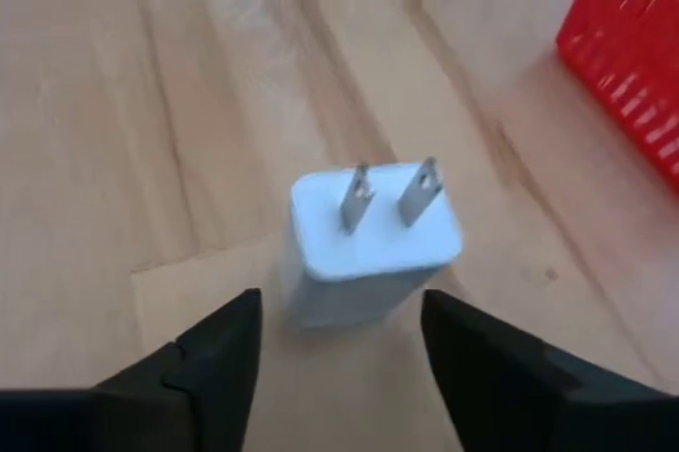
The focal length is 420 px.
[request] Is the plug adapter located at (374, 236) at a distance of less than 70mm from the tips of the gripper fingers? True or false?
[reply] True.
